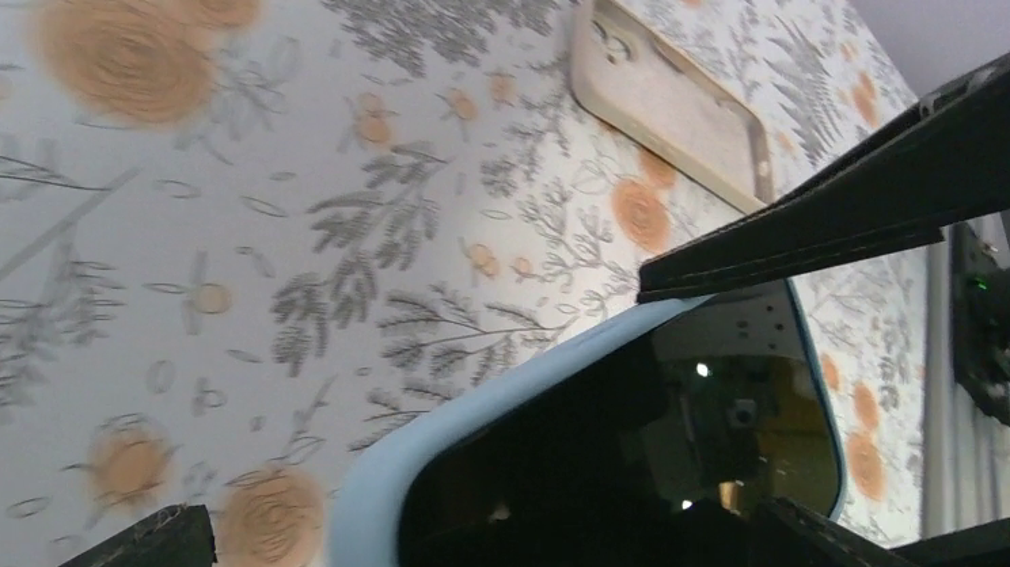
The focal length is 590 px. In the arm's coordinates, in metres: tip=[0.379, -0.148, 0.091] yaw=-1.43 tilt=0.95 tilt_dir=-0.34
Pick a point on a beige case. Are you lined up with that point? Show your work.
Beige case: pixel (642, 84)
Spot straight below the gripper: (478, 536)
Error right in the image: about 0.161 m
Error up in the image: about 0.237 m
Image right, in the arm's axes = (cos(yaw), sin(yaw)) = (cos(-1.43), sin(-1.43)) = (0.140, -0.990)
Image up, in the arm's axes = (-sin(yaw), cos(yaw)) = (0.990, 0.140)
Move = error right * image right + error up * image up = 0.161 * (0.140, -0.990) + 0.237 * (0.990, 0.140) = (0.257, -0.126) m
Target = tip + move = (0.379, -0.148) + (0.257, -0.126) = (0.636, -0.274) m
Distance to move = sqrt(0.257^2 + (-0.126)^2) = 0.286 m
Lined up (within 0.02 m)? 0.286 >= 0.02, so no
